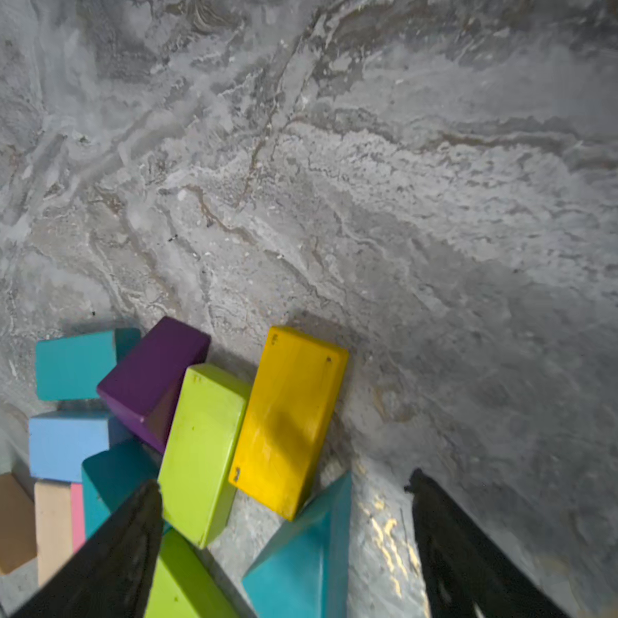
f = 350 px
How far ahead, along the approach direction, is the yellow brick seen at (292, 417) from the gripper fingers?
2.8 cm.
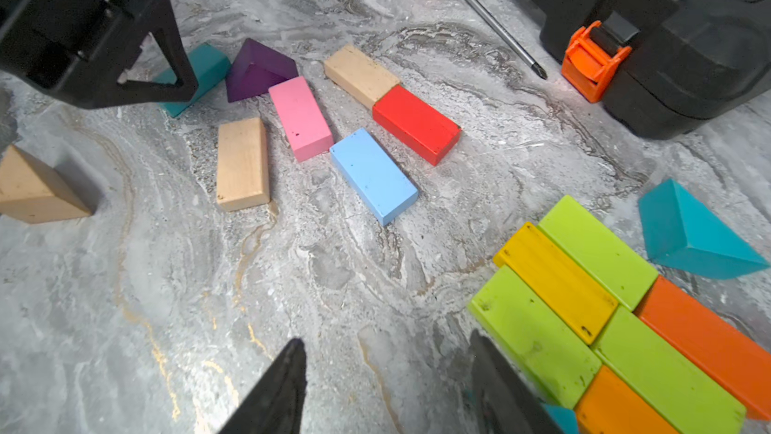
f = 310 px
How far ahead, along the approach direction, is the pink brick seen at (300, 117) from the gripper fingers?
15.4 cm.
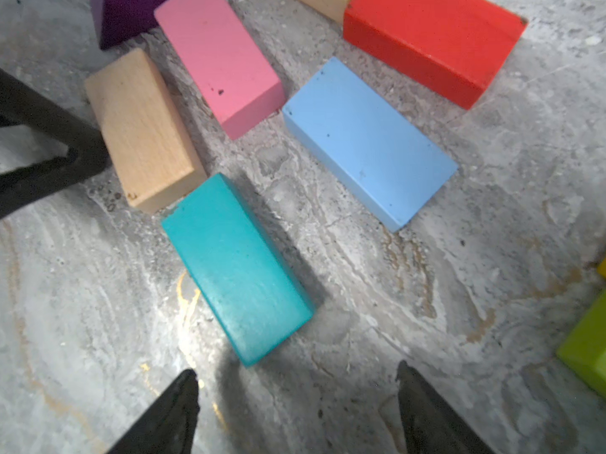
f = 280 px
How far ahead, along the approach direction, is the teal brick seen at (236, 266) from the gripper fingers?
1.8 cm.
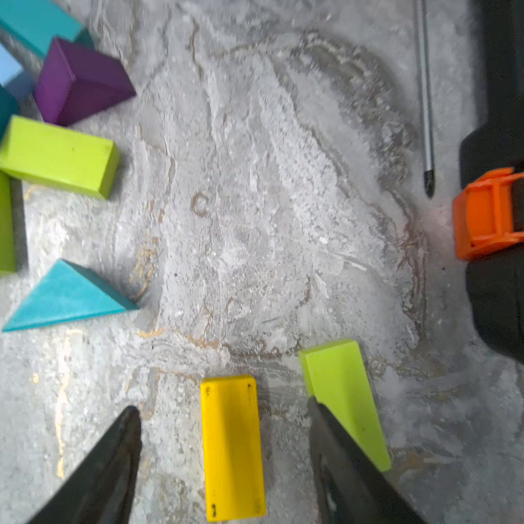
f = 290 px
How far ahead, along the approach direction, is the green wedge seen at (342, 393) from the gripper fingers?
4.5 cm.
